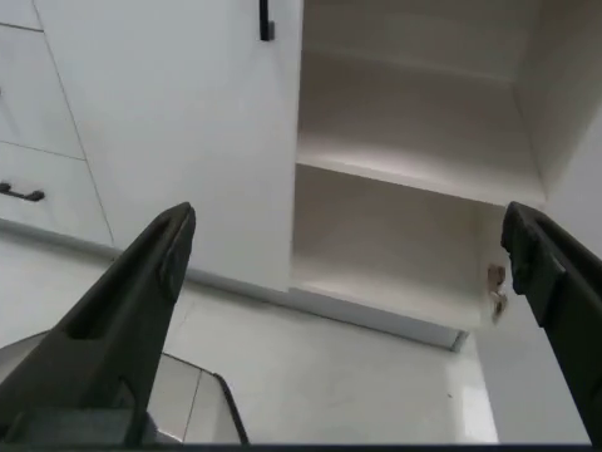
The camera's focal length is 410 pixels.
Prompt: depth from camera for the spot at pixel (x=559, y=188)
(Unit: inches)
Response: About 20.9 inches

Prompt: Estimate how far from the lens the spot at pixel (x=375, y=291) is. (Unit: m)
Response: About 0.762 meters

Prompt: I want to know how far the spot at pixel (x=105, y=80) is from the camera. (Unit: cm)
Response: About 63.2 centimeters

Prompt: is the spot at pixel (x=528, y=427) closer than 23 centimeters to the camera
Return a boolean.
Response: False

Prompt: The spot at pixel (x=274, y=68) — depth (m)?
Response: About 0.536 meters

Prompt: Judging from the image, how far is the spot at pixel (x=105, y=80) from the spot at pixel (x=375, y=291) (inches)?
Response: About 22.3 inches

